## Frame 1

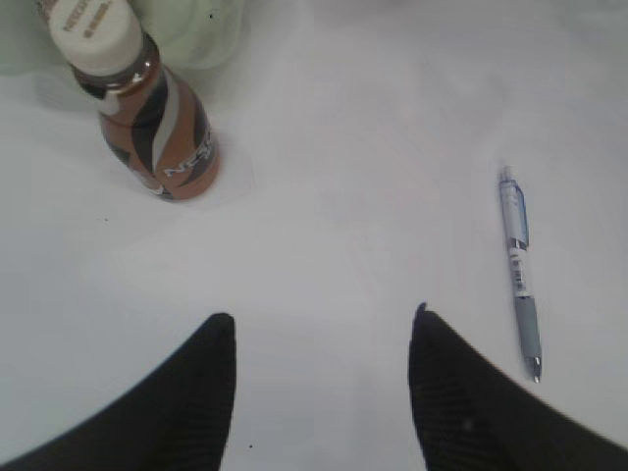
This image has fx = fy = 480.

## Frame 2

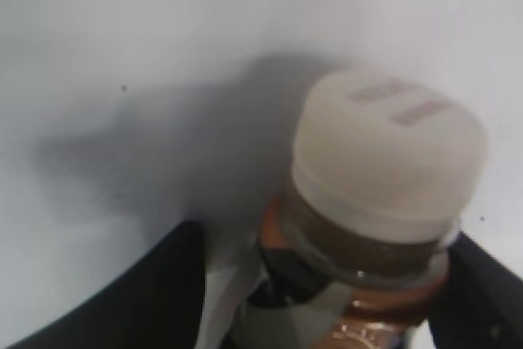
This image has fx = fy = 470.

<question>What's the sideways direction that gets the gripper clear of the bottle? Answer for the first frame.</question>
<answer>Right</answer>
